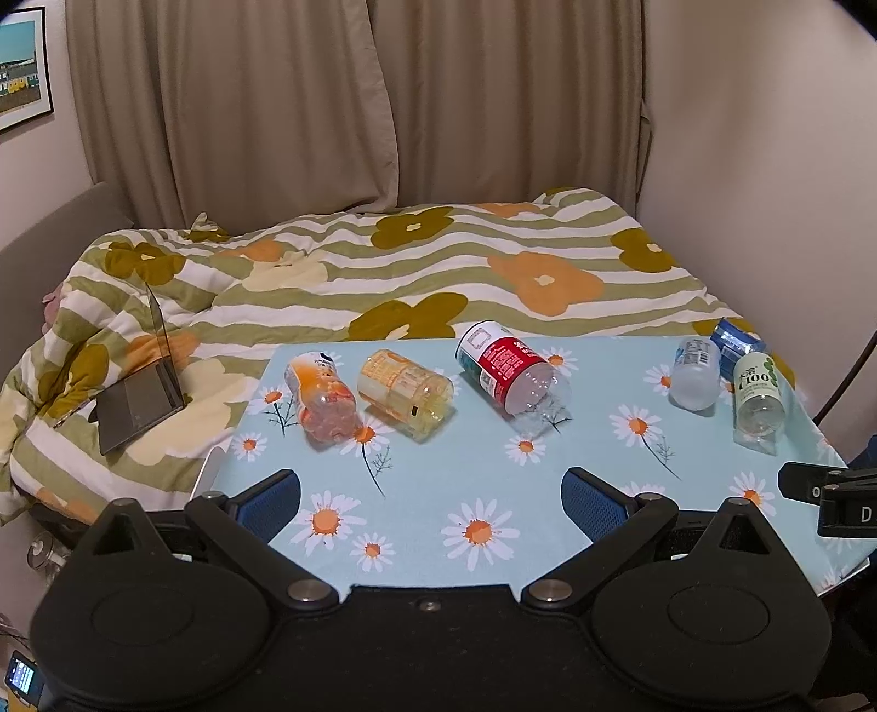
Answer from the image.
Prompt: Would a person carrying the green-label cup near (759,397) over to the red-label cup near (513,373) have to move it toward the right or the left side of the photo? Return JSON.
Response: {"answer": "left"}

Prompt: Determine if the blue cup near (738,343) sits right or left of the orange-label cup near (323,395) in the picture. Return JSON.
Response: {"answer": "right"}

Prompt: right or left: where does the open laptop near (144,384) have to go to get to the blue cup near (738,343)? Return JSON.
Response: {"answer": "right"}

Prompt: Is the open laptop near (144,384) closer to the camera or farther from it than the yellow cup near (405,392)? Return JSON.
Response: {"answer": "farther"}

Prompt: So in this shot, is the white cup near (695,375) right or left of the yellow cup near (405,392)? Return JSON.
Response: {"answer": "right"}

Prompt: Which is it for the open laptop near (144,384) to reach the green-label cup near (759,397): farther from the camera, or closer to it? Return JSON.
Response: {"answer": "closer"}

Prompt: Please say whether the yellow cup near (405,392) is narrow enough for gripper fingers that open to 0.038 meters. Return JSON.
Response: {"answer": false}

